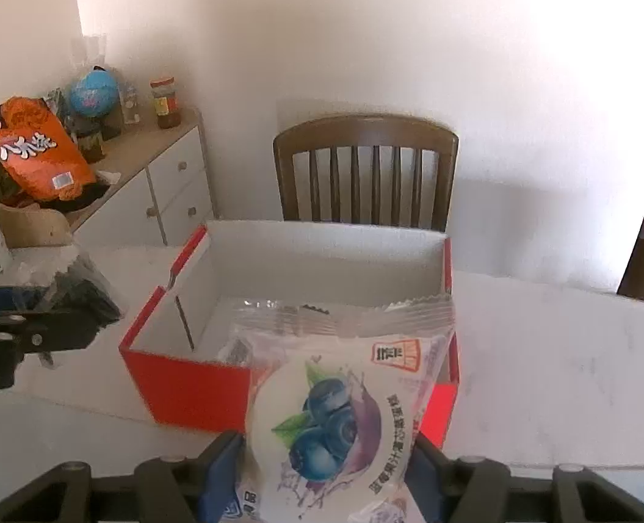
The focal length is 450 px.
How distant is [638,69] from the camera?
87.0cm

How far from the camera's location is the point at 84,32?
107.9 centimetres

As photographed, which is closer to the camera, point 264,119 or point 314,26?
point 314,26

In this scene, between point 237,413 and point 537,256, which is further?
point 537,256

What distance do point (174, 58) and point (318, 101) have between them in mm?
411

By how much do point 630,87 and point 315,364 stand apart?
1208 mm

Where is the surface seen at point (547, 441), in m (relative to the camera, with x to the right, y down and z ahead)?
(0.216, 0.164, 0.369)

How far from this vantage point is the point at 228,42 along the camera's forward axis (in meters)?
1.067

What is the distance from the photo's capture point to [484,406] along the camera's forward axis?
16.10 inches

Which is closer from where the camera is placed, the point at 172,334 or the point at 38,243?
the point at 172,334

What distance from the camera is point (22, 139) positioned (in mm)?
636

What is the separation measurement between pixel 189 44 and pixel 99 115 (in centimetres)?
30.9

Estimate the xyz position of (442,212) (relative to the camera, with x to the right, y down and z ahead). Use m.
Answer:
(0.311, -0.134, 1.159)

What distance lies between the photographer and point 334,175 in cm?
116.4

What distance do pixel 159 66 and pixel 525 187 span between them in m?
1.046

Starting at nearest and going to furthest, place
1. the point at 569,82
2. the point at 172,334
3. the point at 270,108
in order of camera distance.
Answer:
the point at 172,334
the point at 569,82
the point at 270,108

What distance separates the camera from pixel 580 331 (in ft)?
1.598

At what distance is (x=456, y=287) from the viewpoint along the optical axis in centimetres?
56.2

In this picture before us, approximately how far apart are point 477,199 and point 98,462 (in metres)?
1.106

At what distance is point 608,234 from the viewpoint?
3.771ft

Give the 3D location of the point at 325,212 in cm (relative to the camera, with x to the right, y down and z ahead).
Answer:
(0.9, -13.3, 121.4)

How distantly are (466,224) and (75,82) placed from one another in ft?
3.816

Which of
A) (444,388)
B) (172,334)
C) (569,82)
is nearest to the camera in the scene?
(444,388)
